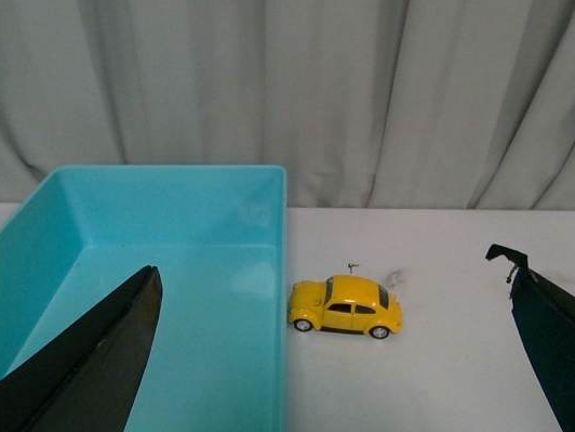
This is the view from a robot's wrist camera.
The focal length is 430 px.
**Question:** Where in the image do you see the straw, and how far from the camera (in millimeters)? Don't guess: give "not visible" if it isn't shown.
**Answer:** not visible

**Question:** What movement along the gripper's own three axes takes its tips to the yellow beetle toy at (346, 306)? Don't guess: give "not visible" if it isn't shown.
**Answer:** Head 42 millimetres right, 219 millimetres down and 196 millimetres forward.

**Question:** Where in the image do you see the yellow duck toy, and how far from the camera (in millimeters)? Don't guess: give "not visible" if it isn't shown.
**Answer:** not visible

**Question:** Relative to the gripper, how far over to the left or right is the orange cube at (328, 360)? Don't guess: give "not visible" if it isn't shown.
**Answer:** not visible

